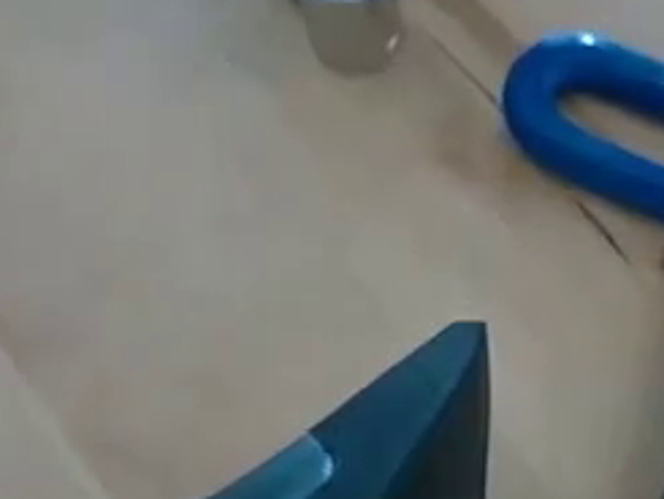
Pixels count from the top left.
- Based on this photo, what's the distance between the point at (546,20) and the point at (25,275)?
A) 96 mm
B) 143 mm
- A
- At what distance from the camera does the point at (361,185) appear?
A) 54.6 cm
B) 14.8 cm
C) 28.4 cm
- B
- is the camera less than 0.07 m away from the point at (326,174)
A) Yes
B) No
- B
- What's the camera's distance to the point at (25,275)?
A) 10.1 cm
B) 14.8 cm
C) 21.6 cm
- B
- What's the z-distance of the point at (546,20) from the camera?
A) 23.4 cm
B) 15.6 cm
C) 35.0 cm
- B
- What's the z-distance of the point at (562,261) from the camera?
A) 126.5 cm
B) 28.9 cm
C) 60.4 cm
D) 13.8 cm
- D
